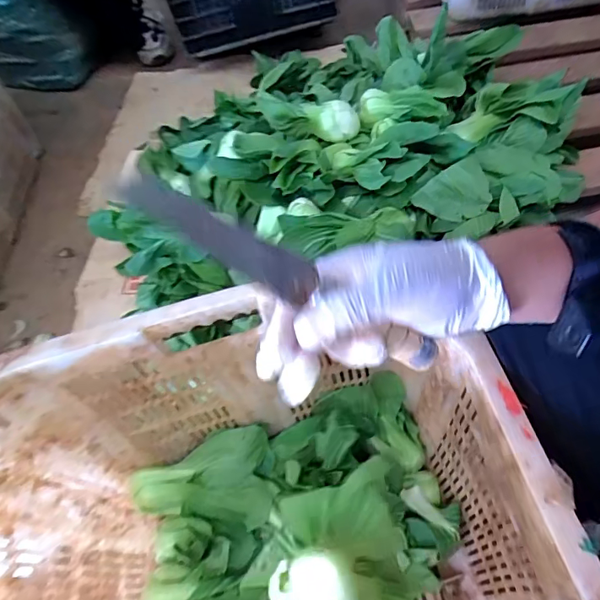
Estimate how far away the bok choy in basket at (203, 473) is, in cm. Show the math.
Opposite edges: (131, 488), (274, 489)
Actual size ≈ 18.6 cm
Apparent size = √((274 - 131)² + (489 - 488)²) = 143 px
Focal length ≈ 470 px
Depth = focal length × actual size / apparent size = 470 × 18.6 / 143 = 61.1 cm
